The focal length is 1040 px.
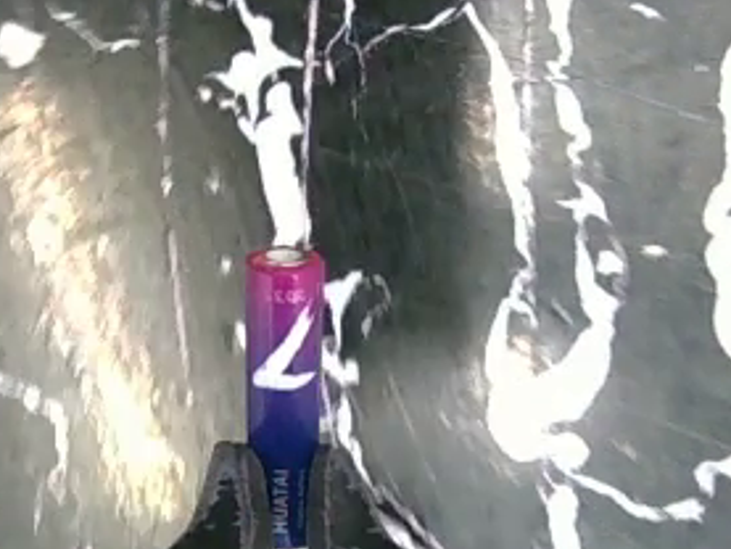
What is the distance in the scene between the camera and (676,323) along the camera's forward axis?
0.560ft

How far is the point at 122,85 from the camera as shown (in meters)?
0.157

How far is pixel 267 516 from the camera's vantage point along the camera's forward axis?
115mm

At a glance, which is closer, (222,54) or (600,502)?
(222,54)

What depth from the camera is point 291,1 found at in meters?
0.154

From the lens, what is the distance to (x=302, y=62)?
0.513 ft

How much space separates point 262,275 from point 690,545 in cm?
9.9

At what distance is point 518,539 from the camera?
0.183 m

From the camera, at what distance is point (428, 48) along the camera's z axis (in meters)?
0.156

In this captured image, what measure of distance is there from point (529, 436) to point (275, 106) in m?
0.070

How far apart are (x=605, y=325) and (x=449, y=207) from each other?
0.033 metres

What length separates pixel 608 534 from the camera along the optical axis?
183mm

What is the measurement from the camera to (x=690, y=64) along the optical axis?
15.8 centimetres

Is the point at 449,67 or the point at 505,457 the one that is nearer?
the point at 449,67

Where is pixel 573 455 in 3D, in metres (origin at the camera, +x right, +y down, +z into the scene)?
(0.036, 0.031, 0.178)

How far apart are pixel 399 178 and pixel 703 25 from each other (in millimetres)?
49

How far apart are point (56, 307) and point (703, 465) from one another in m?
0.113

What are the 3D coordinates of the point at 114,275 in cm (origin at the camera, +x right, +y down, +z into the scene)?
(-4.1, 0.0, 16.7)

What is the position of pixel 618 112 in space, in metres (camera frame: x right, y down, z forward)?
(0.038, -0.024, 0.160)
